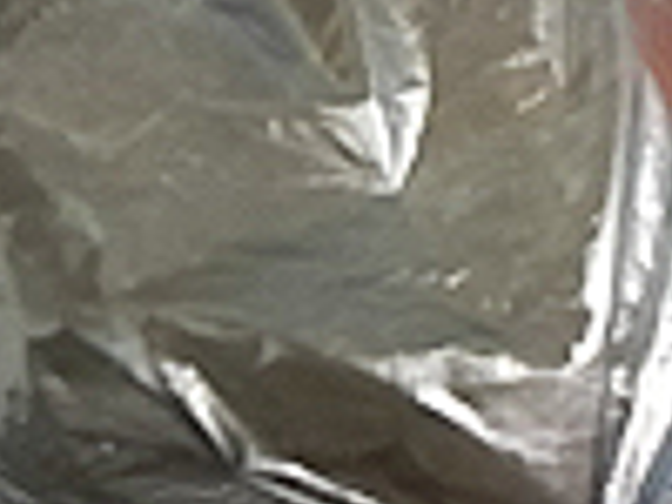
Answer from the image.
What's the distance from my viewpoint to the spot at pixel (621, 151) (centimetres)?
=> Around 12 cm.
What's the distance from my viewpoint to the spot at pixel (635, 500) (centimetres)?
=> Around 12 cm.
What's the distance from my viewpoint to the spot at pixel (561, 453) (centimetres)?
=> Around 11 cm.
What's the distance from my viewpoint to the spot at pixel (608, 245) (centimetres)?
=> Around 12 cm.
